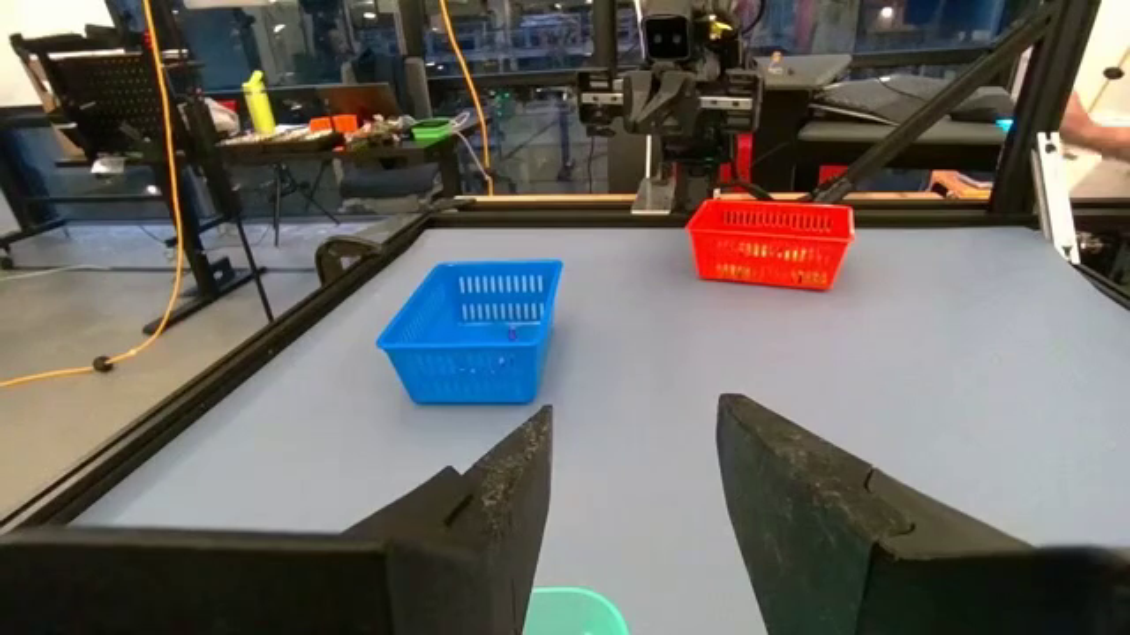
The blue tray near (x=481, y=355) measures 11.7 centimetres across.
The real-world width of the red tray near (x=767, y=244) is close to 13.8 centimetres.
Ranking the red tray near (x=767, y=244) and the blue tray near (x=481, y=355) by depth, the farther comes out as the red tray.
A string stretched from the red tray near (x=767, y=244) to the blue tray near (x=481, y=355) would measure 30.2 centimetres.
